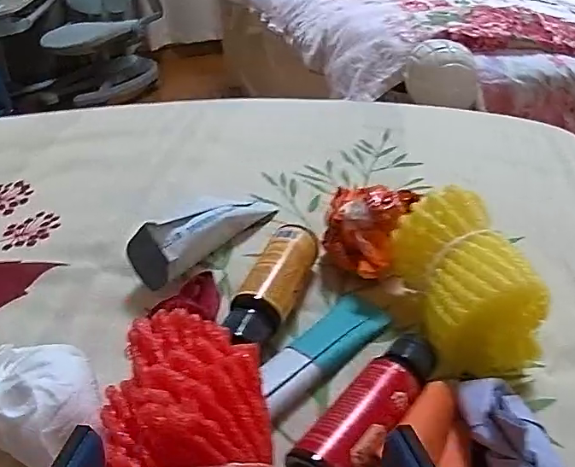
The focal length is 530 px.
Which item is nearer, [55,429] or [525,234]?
[55,429]

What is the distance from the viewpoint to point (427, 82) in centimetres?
61.4

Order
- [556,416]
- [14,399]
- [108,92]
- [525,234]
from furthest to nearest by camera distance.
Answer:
[108,92]
[525,234]
[556,416]
[14,399]

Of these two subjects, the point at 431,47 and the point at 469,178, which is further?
the point at 431,47

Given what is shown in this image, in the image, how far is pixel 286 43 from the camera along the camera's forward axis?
3.465 feet

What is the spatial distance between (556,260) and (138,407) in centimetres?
23.8

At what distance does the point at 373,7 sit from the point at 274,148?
0.510m

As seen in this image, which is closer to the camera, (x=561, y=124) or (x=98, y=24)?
(x=561, y=124)

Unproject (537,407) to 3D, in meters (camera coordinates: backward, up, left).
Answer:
(-0.190, -0.067, -0.104)

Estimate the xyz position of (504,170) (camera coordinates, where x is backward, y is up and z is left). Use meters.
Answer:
(-0.352, 0.048, -0.154)

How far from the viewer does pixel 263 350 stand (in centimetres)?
21.4

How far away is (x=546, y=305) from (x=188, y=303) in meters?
0.145

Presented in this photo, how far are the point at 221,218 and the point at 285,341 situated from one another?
0.252ft

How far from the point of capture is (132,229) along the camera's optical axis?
0.976ft

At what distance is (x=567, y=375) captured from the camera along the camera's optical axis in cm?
20.3

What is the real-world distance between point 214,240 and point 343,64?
1.751ft

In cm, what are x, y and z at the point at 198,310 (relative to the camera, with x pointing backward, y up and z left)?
(-21.6, -3.2, 3.7)

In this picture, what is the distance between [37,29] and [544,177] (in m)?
2.849

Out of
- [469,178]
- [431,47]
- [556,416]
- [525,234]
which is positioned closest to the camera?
[556,416]

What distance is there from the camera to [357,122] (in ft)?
1.357

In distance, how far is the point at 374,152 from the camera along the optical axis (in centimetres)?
36.9

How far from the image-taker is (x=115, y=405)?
0.140 meters

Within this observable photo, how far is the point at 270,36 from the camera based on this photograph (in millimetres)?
1274
